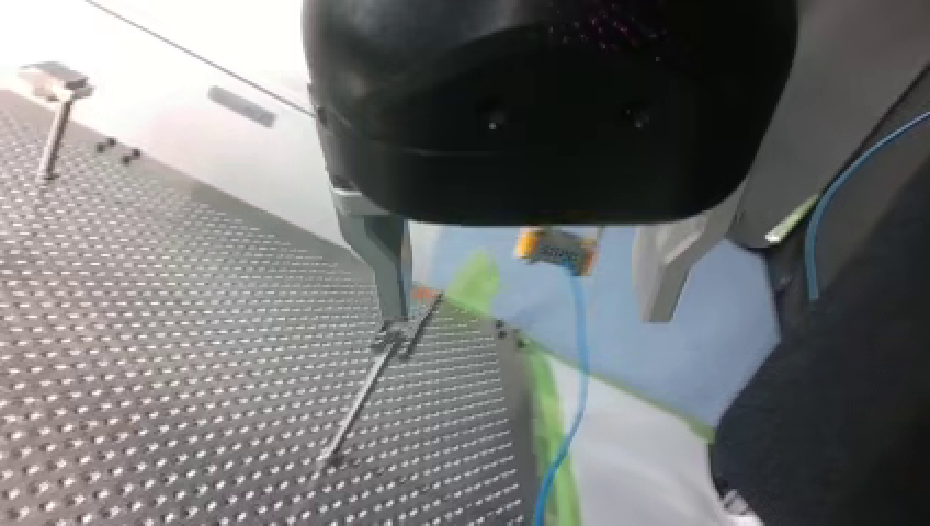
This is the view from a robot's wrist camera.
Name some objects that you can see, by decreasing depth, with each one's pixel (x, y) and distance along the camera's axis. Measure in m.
1. blue cable: [814, 224], 1.284 m
2. blue mat: [722, 327], 1.217 m
3. green tape: [477, 283], 0.922 m
4. green tape: [547, 397], 0.799 m
5. metal rod: [60, 121], 0.634 m
6. perforated metal plate: [174, 351], 0.533 m
7. metal rod: [334, 446], 0.514 m

